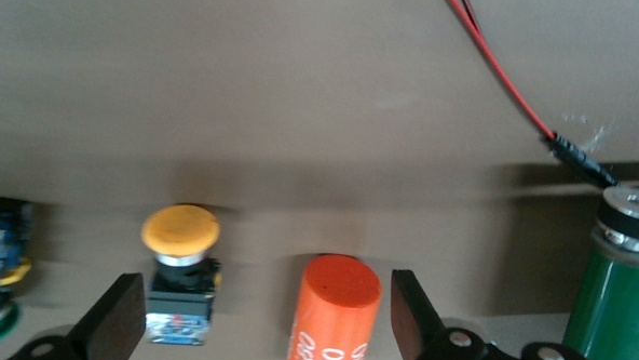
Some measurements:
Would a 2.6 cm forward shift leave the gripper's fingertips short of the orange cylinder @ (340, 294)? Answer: yep
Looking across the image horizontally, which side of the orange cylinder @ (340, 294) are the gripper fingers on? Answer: left
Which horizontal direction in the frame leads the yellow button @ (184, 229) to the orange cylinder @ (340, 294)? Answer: right
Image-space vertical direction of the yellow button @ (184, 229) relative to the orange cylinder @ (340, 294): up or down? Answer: up
